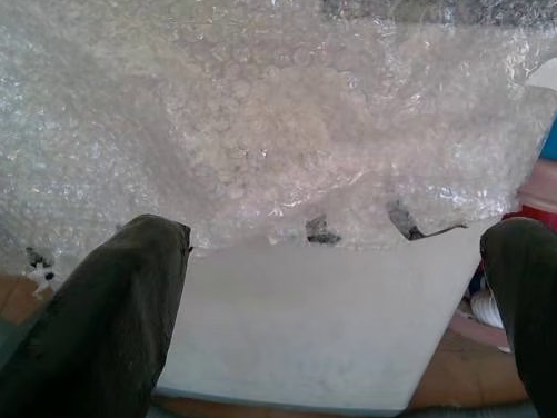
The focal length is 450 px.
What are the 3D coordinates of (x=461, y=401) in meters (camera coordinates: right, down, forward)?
(0.340, 0.357, 0.818)

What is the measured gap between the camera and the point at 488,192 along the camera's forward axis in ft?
1.00

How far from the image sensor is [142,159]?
0.30 m

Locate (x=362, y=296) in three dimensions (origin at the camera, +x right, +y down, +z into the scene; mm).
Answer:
(90, 92, 474)

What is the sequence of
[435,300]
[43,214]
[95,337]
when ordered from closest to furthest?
[95,337] → [43,214] → [435,300]

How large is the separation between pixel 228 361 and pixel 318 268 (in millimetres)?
316

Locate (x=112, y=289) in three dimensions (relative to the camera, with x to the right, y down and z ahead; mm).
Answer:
(-25, 12, 69)

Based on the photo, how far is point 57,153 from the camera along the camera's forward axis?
0.32 metres

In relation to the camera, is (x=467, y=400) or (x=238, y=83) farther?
(x=467, y=400)

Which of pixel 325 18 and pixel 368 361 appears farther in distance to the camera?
pixel 368 361

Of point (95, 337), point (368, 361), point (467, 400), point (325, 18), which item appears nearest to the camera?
point (95, 337)

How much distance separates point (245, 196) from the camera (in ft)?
0.97

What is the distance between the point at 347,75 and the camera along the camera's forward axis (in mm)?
263

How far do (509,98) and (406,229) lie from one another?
117mm

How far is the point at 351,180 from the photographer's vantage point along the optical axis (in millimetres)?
298

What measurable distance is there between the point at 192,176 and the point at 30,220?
0.518ft

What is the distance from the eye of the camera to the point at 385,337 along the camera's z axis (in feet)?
1.79

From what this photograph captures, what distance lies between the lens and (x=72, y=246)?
0.36 meters

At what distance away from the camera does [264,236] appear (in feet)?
1.04

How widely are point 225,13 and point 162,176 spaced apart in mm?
112

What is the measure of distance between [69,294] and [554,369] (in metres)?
0.08

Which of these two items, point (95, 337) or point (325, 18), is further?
point (325, 18)
